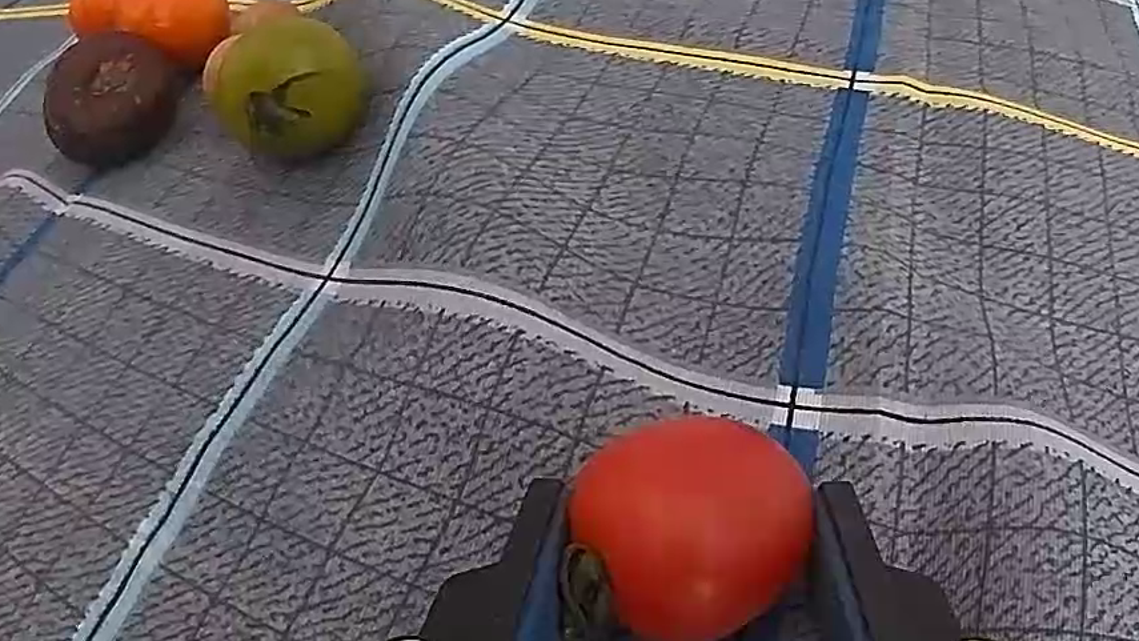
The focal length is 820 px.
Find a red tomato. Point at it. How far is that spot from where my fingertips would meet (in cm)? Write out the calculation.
Where the fingertips would meet: at (692, 518), depth ≈ 12.9 cm
Red tomato: at (694, 516), depth ≈ 10.5 cm
Ahead = object depth - fingertip depth = 10.5 - 12.9 = -2.4 cm
Right of the fingertips ≈ 0.0 cm
Down from the fingertips ≈ -0.7 cm
Straight-line distance = √(ahead² + right² + down²) = √((-2.4)² + 0.0² + (-0.7)²) = 2.5 cm
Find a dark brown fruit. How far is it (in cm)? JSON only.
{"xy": [109, 88], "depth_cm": 18.8}
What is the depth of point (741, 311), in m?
0.163
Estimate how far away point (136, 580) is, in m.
0.118
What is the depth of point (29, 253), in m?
0.174
